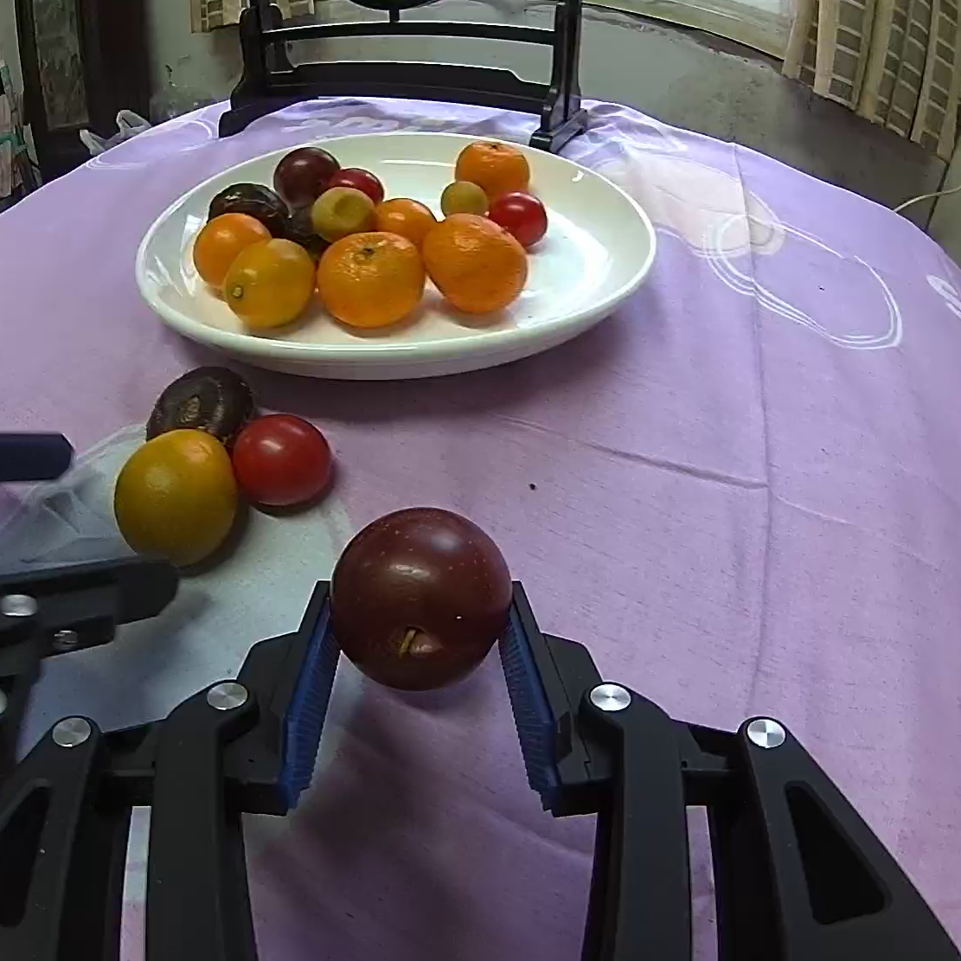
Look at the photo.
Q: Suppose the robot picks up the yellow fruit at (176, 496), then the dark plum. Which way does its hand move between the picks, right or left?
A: Right
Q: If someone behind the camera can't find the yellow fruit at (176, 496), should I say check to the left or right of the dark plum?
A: Left
